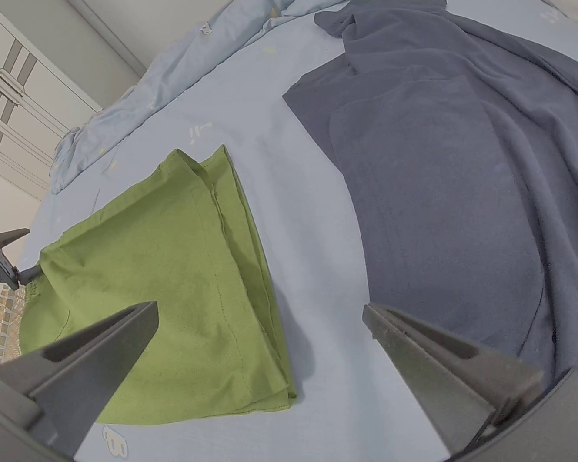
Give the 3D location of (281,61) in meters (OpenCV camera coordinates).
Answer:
(-0.004, -0.272, 0.305)

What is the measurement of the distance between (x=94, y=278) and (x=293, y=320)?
9.96 inches

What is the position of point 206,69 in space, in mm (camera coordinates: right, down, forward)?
(-183, -371, 415)

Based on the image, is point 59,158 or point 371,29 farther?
point 59,158

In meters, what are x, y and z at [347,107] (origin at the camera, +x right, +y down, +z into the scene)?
(0.060, -0.116, 0.195)

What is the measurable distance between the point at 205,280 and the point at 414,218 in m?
0.162

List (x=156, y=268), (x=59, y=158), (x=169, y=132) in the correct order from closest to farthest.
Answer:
(x=156, y=268)
(x=169, y=132)
(x=59, y=158)

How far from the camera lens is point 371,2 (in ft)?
0.881

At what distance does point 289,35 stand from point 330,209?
0.403 m

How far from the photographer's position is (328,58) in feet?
0.856

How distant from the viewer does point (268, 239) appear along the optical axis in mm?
186

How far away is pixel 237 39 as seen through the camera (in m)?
0.395

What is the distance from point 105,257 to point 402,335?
0.307m

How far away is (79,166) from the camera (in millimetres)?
532

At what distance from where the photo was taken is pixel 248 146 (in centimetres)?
24.3

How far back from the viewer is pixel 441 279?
0.120m

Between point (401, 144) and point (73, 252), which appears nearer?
point (401, 144)

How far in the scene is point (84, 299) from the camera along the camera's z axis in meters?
0.204

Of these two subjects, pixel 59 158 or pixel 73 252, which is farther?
pixel 59 158

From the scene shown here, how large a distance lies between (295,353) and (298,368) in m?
0.010

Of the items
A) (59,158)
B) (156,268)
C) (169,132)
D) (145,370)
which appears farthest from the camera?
(59,158)

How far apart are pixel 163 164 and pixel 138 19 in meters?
1.496

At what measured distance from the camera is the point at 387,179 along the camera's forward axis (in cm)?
16.0
